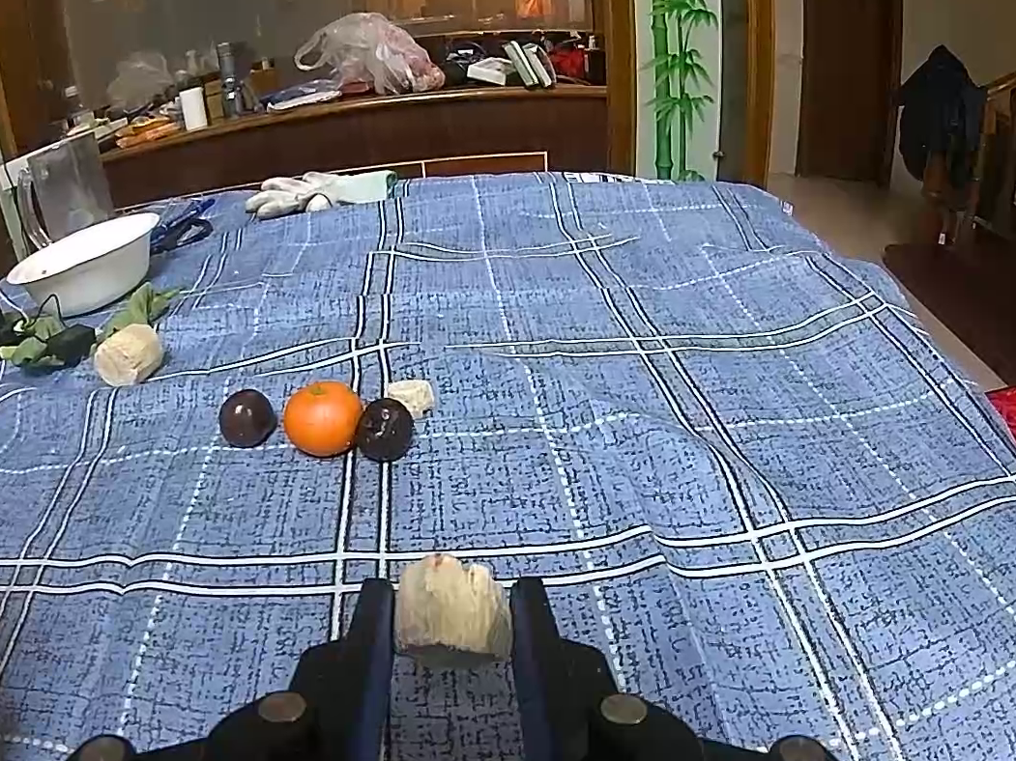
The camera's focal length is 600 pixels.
Compared with the white bowl near x=92, y=266, is the orange near x=322, y=414 further right or left in the photo? Right.
Looking at this image, is the orange near x=322, y=414 narrow enough for a gripper whose fingers open to 2 cm? No.
Look at the orange near x=322, y=414. Is the white bowl near x=92, y=266 farther from the camera than that, or closer? Farther.
Vertical direction only, in the image: which way is the orange near x=322, y=414 from the white bowl near x=92, y=266, up or down? Down.
